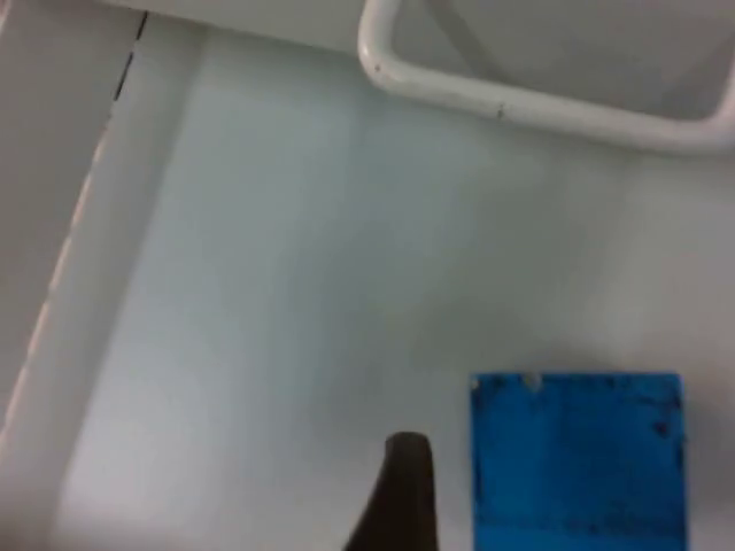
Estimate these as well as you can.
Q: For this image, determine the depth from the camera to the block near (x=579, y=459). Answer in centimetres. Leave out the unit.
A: 16.9
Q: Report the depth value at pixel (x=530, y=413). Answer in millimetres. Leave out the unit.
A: 172
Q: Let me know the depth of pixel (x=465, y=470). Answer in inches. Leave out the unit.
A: 8.9
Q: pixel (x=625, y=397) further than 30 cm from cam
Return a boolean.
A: False
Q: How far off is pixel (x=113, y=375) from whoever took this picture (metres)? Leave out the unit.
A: 0.247
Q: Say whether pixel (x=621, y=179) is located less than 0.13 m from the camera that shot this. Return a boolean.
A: False
